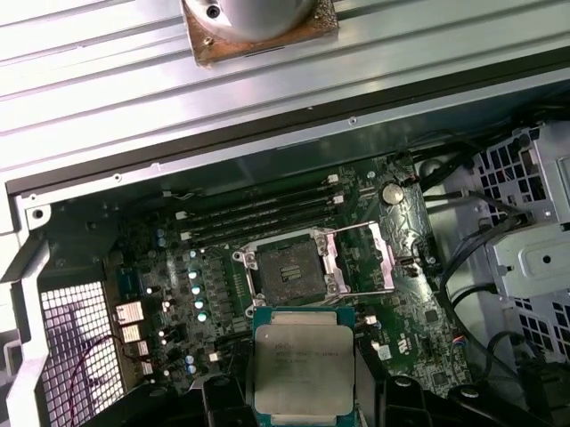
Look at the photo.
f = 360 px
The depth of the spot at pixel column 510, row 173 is 0.304 m.
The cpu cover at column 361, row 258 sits 0.342 m from the camera.
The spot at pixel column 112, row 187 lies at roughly 0.201 m from the camera.
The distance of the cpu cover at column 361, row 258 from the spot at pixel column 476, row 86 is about 0.187 m.
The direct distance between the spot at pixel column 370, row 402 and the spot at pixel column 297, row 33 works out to 0.360 m.
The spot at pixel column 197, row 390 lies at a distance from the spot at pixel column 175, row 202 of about 0.251 m.
